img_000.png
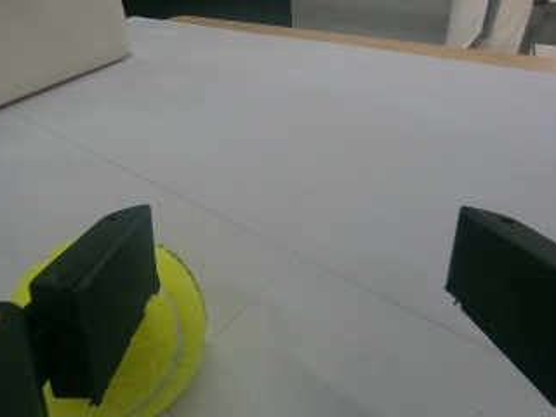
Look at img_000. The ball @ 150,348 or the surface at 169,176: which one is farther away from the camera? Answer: The surface at 169,176.
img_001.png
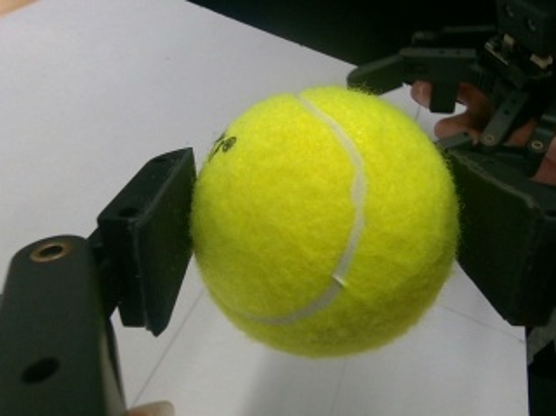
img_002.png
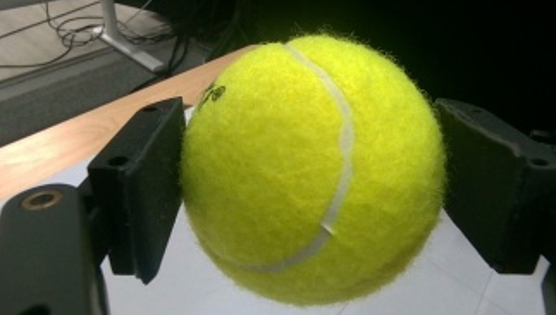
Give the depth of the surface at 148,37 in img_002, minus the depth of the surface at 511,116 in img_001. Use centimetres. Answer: 184.1 centimeters.
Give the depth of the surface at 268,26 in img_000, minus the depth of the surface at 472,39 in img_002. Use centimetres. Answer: -24.5 centimeters.
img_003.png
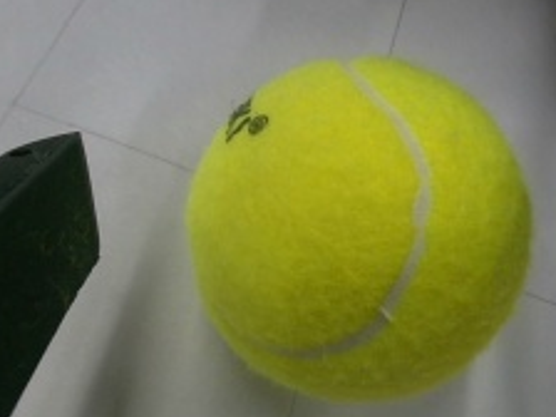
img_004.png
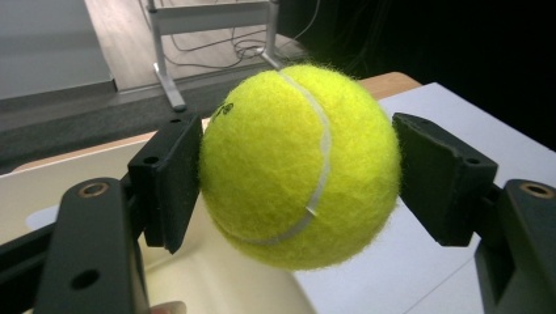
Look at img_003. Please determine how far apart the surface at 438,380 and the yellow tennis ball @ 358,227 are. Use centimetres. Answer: Around 3.3 centimeters.
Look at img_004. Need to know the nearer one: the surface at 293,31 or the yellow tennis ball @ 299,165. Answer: The yellow tennis ball @ 299,165.
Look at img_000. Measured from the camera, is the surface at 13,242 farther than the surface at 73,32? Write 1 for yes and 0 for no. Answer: 0
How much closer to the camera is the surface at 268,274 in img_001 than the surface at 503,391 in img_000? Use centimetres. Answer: 6.0 centimeters.
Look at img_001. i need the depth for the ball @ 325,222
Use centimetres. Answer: Around 7.5 centimeters.
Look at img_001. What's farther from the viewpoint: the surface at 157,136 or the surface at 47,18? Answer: The surface at 47,18.
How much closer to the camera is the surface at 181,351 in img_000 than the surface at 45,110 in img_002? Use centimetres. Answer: 138.5 centimeters.
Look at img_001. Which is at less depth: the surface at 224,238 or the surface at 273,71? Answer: The surface at 224,238.
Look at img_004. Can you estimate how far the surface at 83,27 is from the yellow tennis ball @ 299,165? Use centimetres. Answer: Around 168.0 centimeters.
